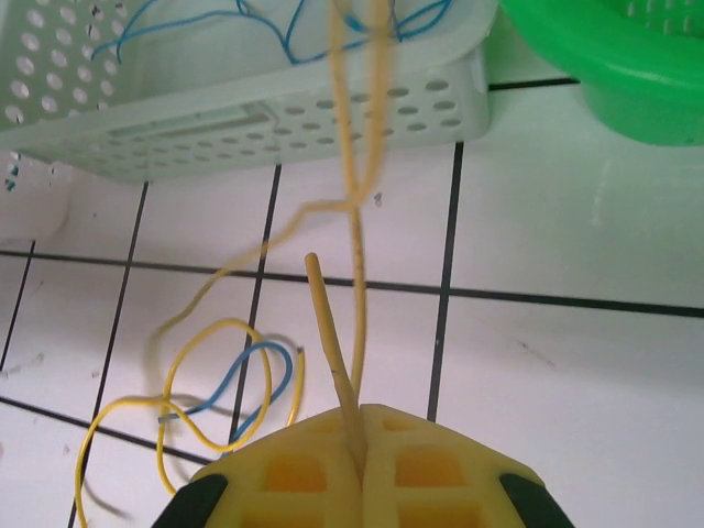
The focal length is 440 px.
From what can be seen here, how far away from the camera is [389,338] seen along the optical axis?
0.201m

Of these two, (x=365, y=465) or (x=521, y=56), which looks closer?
(x=365, y=465)

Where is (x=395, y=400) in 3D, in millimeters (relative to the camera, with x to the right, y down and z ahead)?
(20, 59, 195)

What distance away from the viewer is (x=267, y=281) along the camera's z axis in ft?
0.762

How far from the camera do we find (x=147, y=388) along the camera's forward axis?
0.248 meters

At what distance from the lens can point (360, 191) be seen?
0.218m

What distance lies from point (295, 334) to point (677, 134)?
178 millimetres

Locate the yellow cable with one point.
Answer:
[360,286]

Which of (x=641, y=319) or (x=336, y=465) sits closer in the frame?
(x=336, y=465)

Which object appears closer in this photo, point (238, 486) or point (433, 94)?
point (238, 486)

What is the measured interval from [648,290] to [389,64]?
0.427 ft

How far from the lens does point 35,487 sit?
0.264 m

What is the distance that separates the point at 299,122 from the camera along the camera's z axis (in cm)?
18.8

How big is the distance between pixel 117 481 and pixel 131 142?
7.32 inches

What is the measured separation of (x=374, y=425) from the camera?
0.259ft

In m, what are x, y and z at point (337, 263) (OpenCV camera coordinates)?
(-0.007, -0.003, 0.219)

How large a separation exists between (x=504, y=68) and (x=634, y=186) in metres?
0.081

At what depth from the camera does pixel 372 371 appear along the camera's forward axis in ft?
0.660
